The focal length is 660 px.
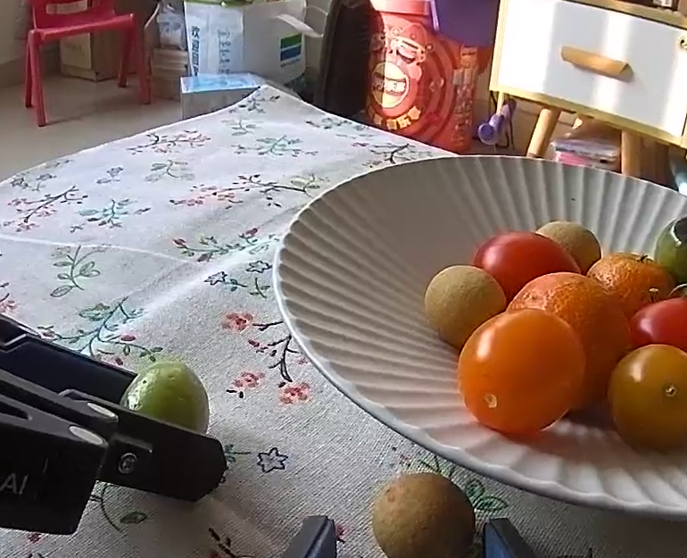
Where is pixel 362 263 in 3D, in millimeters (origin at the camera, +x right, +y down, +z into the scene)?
(6, -5, 225)

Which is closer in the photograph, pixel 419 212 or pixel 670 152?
pixel 419 212

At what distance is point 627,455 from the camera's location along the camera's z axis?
0.15m

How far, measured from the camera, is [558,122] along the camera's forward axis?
117.8cm

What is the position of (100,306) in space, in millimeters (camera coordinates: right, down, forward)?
(-98, 9, 257)

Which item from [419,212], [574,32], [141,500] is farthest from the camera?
[574,32]

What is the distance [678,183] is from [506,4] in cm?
44.2

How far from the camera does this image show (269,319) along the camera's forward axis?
24.5 cm

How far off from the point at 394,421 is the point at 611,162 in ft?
3.68

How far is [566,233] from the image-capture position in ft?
0.79

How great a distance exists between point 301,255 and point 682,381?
0.12 metres

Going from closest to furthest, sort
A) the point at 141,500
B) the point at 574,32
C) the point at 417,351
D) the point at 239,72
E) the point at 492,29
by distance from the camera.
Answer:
the point at 141,500 < the point at 417,351 < the point at 574,32 < the point at 492,29 < the point at 239,72

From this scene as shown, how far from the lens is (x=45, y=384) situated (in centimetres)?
16.6

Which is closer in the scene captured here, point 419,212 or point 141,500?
point 141,500

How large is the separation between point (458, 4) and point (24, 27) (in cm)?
172.7

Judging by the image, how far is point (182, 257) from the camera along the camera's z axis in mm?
289

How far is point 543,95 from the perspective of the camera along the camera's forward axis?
1.13 m

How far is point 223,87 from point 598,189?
126.1cm

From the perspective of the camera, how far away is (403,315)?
212mm

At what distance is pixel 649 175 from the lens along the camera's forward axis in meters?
1.11

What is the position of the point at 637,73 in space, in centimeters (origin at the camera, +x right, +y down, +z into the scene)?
(47.6, -35.8, 99.8)

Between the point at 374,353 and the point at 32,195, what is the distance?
0.27 m

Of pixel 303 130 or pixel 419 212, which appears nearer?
pixel 419 212
